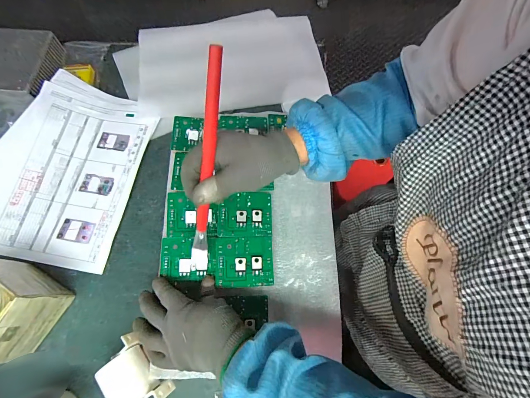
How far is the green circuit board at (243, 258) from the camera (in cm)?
40.9
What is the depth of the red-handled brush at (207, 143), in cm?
33.1
